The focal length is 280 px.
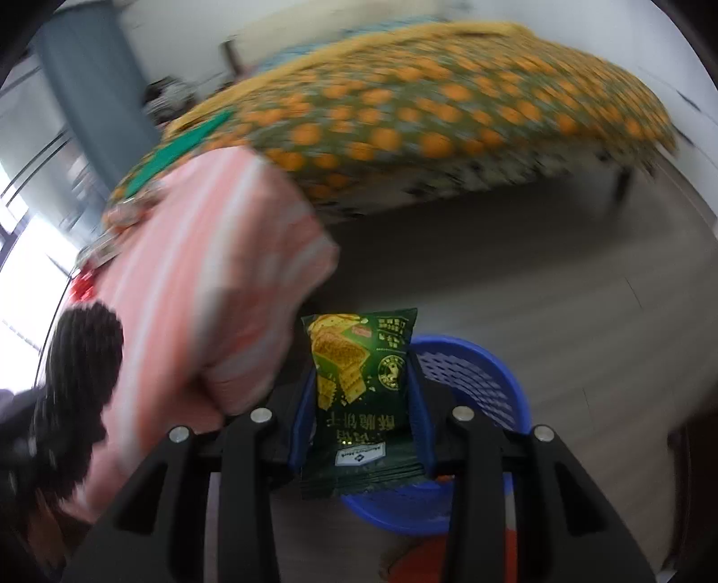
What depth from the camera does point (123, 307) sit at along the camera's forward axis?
229 millimetres

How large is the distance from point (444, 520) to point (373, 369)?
0.281m

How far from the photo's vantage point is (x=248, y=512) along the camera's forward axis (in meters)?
0.045

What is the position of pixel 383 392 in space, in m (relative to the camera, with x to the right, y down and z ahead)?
(0.010, 0.039, 0.107)

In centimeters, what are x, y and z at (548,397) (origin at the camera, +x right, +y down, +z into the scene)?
(39.5, 20.9, 45.1)

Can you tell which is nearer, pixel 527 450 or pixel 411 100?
pixel 527 450

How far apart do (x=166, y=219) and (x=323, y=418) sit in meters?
0.375

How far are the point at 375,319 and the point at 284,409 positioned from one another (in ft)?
0.189

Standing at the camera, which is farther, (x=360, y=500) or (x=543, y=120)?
(x=543, y=120)

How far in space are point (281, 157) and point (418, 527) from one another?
1.987 ft

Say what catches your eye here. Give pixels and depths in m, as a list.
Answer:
- green snack packet [359,372]: 0.106 m
- blue slatted wastebasket [475,381]: 0.375 m

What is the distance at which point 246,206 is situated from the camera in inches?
9.76

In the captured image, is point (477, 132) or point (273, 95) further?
point (273, 95)

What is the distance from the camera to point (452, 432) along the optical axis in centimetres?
7.6

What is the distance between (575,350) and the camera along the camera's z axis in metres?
0.474

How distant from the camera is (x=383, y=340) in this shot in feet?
0.382

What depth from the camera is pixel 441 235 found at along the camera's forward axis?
749 mm

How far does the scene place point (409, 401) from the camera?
107 mm
